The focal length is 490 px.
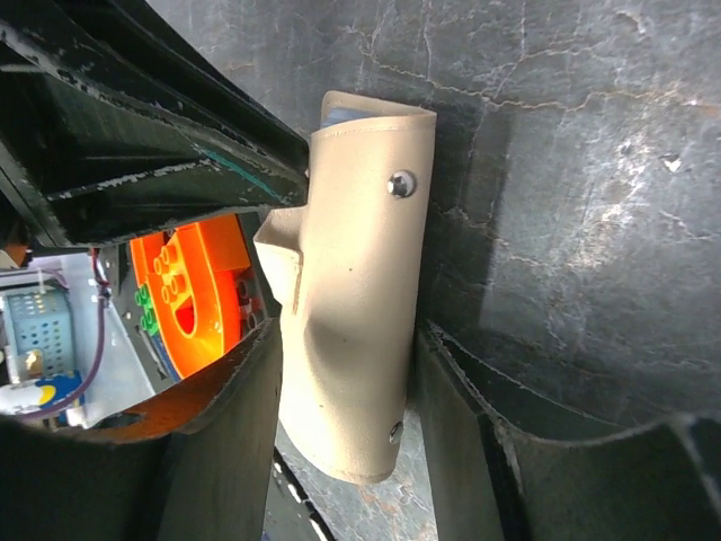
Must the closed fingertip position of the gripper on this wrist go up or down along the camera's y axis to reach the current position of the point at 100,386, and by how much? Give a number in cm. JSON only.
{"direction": "down", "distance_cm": 14.0}

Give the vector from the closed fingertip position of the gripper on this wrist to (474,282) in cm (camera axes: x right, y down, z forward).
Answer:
(3.5, -1.4, -1.4)

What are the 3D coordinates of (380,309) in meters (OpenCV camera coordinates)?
(0.005, 0.010, 0.130)

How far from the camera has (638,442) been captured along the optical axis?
3.8 centimetres

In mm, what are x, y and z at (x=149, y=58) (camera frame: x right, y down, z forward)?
(-62, -62, 142)

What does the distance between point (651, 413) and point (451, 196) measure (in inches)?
2.82

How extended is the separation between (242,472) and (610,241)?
0.09 metres

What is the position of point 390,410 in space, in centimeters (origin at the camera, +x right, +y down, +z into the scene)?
(0.9, 4.0, 13.9)

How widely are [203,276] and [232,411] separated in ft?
0.50

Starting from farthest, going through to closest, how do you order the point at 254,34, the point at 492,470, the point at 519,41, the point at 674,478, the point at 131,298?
the point at 131,298, the point at 254,34, the point at 519,41, the point at 492,470, the point at 674,478

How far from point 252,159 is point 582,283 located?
100 mm

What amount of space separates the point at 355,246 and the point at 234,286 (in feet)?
0.35

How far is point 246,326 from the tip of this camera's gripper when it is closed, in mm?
88

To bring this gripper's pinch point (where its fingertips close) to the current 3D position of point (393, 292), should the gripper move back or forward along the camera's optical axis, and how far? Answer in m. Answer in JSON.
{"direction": "back", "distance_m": 0.020}

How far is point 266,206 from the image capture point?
169mm

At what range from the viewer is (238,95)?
0.513ft

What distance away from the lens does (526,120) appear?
0.12 meters

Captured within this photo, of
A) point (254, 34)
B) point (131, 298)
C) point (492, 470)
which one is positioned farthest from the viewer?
point (131, 298)

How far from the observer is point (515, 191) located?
0.12 meters

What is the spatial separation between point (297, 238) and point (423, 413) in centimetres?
7.5

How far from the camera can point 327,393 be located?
0.460 ft

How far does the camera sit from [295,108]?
193mm

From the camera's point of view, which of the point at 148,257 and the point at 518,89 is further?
the point at 148,257

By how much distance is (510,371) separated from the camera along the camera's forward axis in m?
0.13

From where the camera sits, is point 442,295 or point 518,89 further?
point 442,295

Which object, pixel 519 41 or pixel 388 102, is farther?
pixel 388 102

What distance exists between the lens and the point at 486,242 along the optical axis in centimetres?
13.1
